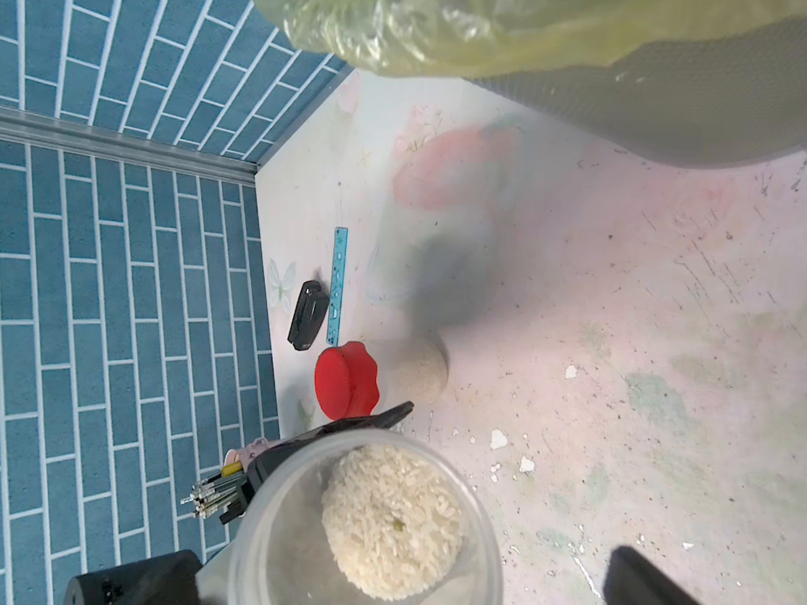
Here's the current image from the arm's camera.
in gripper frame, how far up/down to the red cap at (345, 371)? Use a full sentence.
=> The up/down move of the end effector in its own frame that lines it up with the red cap at (345, 371) is 11.1 centimetres down.
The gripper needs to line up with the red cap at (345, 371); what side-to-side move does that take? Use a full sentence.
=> Measured left/right from the fingertips, the red cap at (345, 371) sits 4.3 centimetres left.
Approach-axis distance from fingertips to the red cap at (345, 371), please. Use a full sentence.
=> The forward offset of the red cap at (345, 371) from the gripper's fingertips along the gripper's pointing direction is 25.8 centimetres.
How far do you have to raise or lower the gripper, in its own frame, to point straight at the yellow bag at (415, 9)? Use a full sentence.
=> In the tool frame, the vertical correction needed to align with the yellow bag at (415, 9) is 10.4 centimetres up.
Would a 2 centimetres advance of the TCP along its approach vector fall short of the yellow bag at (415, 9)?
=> Yes.
